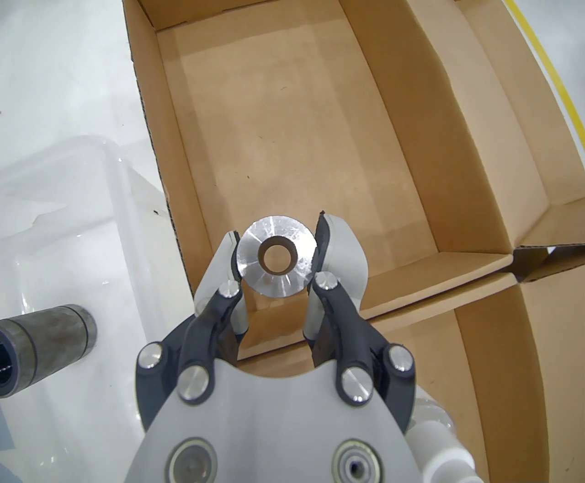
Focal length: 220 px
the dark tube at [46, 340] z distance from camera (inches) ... 6
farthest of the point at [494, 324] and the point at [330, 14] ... point at [330, 14]
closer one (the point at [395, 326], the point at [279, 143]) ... point at [395, 326]
